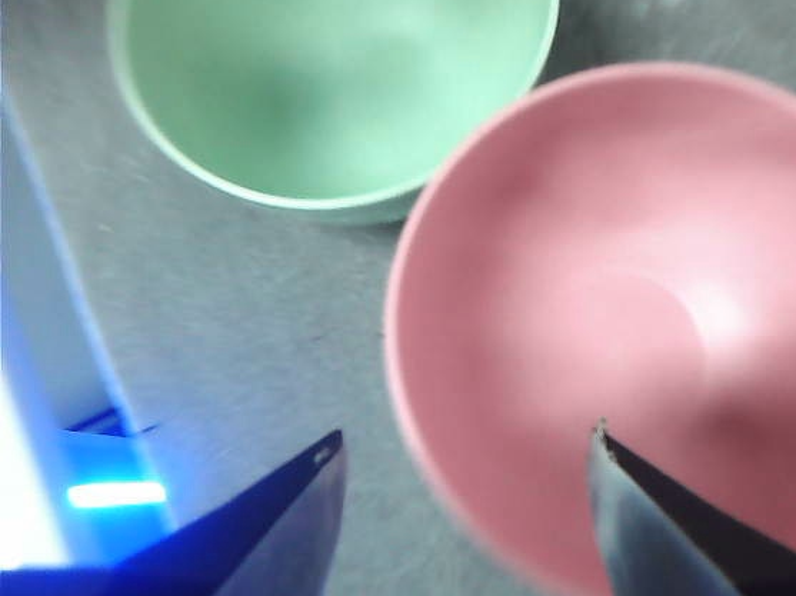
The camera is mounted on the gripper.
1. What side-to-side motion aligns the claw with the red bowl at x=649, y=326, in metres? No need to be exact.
Roughly 0.07 m right.
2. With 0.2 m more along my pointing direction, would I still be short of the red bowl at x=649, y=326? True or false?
false
